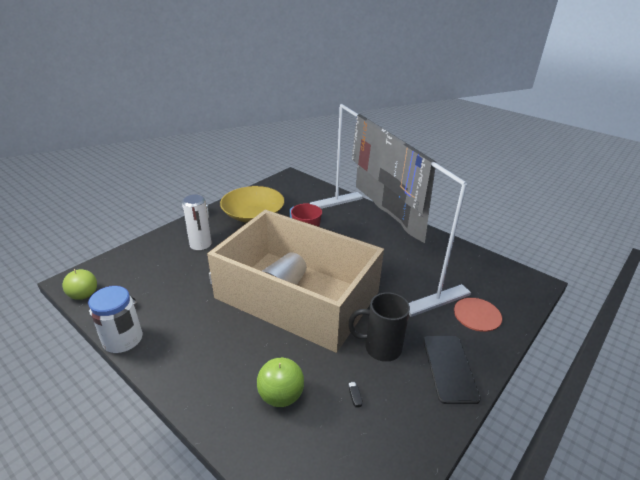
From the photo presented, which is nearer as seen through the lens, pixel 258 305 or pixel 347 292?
pixel 347 292

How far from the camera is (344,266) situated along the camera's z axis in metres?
0.984

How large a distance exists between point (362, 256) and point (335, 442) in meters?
0.382

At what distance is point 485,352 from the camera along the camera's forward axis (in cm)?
85.0

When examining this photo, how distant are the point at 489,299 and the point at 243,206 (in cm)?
69.9

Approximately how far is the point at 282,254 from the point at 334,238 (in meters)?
0.168

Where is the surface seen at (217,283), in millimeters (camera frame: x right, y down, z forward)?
(-215, 91, 925)

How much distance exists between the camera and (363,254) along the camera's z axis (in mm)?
938

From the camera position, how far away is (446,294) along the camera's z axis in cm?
96.6

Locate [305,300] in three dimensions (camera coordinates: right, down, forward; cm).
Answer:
(-2.7, 11.1, 81.0)

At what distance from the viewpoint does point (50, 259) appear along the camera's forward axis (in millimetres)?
2503

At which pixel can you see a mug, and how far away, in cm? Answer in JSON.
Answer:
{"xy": [383, 329], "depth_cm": 78.1}

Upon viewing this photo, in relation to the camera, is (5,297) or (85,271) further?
(5,297)

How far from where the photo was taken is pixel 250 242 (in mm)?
1002

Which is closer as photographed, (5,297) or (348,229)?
(348,229)

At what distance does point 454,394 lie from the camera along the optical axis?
76.2cm

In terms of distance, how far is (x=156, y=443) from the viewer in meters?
1.628

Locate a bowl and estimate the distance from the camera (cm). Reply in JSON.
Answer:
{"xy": [251, 202], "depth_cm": 127.9}

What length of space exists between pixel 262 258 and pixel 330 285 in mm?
189

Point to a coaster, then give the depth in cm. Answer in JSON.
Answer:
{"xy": [478, 314], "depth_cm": 92.9}

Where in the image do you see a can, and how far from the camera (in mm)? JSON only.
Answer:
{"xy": [197, 222], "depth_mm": 1046}
